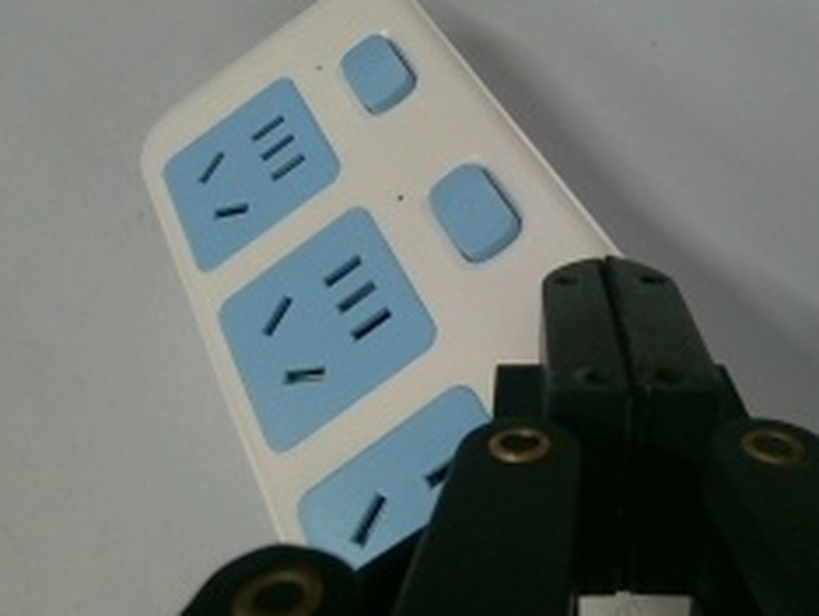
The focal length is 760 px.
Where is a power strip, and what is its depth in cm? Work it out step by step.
Pixel: (372, 222)
Edge pixels: (220, 380), (519, 138)
Apparent size = √((519 - 220)² + (380 - 138)²) = 385 px
True size ≈ 6.8 cm
Depth = focal length · true size / apparent size = 760 · 6.8 / 385 = 13.4 cm
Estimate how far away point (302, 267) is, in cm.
13.8
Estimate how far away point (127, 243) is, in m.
0.20
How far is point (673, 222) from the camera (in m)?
0.15
